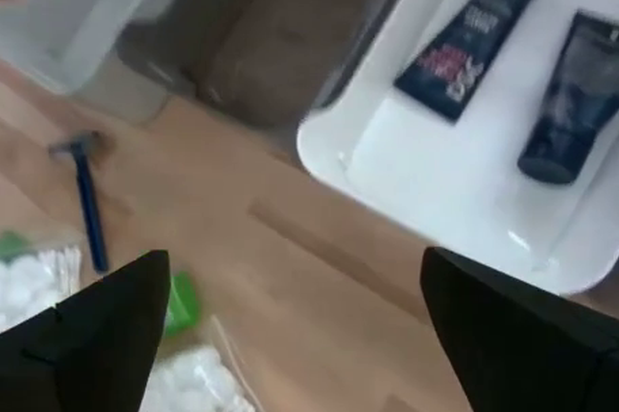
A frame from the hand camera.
Counting only the direction the gripper points, the dark blue tube seen at (608, 50) is ahead of the jaw tips by 15.9 centimetres.
Measured along the approach axis, the fingertips are short of the cap by 12.1 centimetres.
The in-plane displacement between the gripper axis and the dark blue tube seen at (608, 50) amounts to 17.7 centimetres to the right and 4.8 centimetres up.
From the fingertips, the distance to the white tray seen at (426, 168) comes to 18.5 centimetres.
To center on the cap, the arm must translate right.
